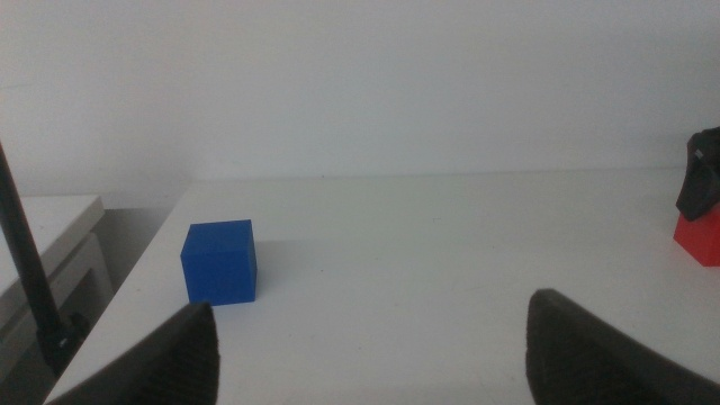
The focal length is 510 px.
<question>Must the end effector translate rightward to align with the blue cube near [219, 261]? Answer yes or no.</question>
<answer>no</answer>
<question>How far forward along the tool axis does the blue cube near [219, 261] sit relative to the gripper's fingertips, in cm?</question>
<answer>25.6 cm</answer>
